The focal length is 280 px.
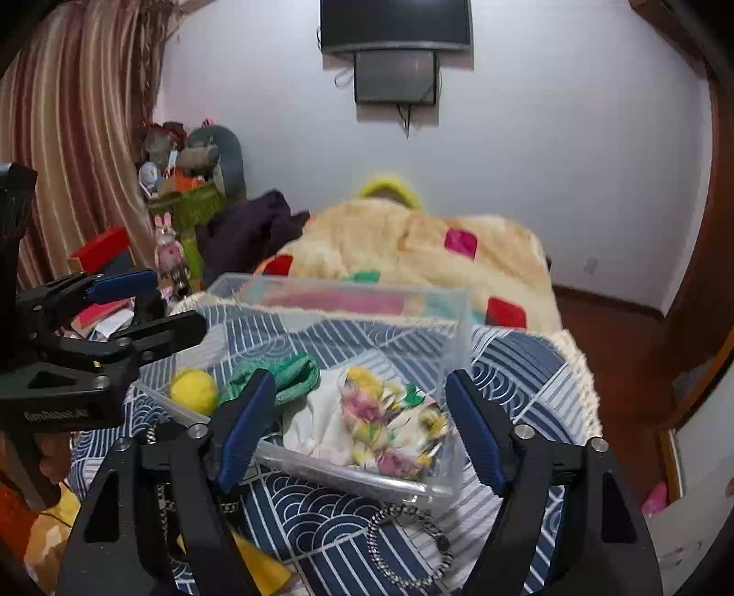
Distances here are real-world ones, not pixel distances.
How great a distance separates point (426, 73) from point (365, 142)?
0.503m

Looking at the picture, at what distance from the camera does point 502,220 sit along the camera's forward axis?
2.385 feet

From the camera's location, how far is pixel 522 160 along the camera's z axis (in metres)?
1.128

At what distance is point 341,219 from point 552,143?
119.8cm

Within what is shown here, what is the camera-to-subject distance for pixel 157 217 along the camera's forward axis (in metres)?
0.887

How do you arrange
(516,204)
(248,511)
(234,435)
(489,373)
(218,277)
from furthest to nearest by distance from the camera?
(516,204), (218,277), (489,373), (248,511), (234,435)

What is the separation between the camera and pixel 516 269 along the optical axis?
62.4cm

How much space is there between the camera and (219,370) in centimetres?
27.9

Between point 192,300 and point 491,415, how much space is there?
480mm

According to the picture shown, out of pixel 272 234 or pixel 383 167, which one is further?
pixel 383 167

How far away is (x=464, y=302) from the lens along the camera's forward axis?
8.55 inches

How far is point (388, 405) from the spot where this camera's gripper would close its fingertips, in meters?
0.066

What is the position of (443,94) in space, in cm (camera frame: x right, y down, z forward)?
(41.2, -102.5, 105.7)

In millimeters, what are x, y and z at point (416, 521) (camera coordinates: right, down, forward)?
(39, 148, 150)

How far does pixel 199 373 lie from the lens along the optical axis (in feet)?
0.744

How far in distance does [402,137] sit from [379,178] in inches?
10.31

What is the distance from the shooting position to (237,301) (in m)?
0.313

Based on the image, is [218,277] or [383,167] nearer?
[218,277]

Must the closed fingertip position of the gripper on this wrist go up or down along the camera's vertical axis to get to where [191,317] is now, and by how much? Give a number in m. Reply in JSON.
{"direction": "up", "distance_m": 0.030}

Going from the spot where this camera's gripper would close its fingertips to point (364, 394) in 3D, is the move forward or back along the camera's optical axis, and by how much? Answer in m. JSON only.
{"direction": "forward", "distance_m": 0.036}

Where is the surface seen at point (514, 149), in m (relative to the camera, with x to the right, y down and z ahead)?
(0.780, -0.779, 1.108)

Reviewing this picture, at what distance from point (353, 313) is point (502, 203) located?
138.3cm

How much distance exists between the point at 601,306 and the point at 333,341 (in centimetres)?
196.3

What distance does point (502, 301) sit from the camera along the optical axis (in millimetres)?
513

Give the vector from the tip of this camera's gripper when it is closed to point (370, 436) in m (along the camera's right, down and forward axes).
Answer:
(0.005, 0.040, 0.024)

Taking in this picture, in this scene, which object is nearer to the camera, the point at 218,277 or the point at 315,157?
the point at 218,277

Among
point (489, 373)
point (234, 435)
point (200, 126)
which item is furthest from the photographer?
point (200, 126)
